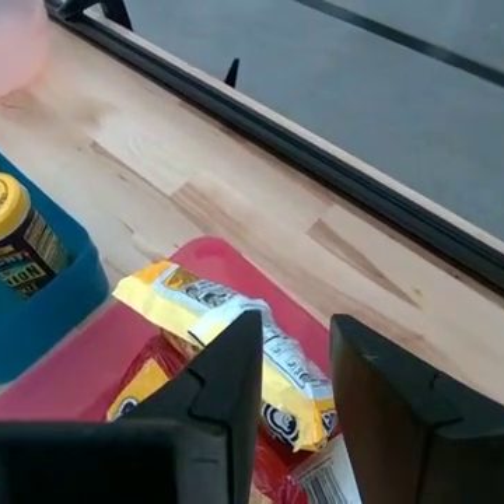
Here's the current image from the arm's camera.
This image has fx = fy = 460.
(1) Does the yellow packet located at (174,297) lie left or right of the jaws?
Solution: Left.
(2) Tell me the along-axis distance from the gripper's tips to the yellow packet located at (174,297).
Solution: 10.3 cm.
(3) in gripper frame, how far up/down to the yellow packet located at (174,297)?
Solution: 4.1 cm down.
